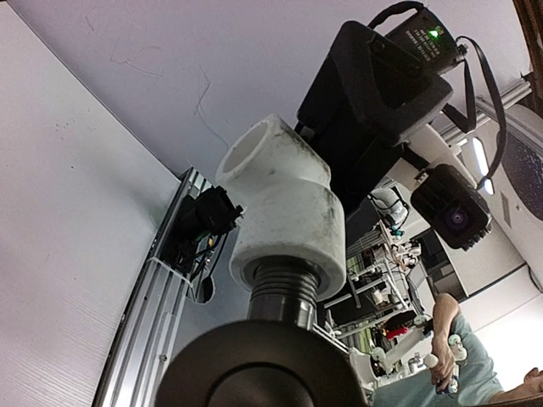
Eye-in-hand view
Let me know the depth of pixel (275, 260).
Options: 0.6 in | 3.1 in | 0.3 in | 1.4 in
3.1 in

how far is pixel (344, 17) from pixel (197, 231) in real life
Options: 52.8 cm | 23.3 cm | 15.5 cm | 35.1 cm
52.8 cm

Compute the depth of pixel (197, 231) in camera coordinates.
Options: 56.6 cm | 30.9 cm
56.6 cm

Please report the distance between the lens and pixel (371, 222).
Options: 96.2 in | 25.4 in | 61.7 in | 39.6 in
61.7 in

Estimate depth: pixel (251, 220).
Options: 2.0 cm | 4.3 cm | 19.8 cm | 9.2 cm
9.2 cm

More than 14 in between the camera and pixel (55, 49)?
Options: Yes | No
Yes

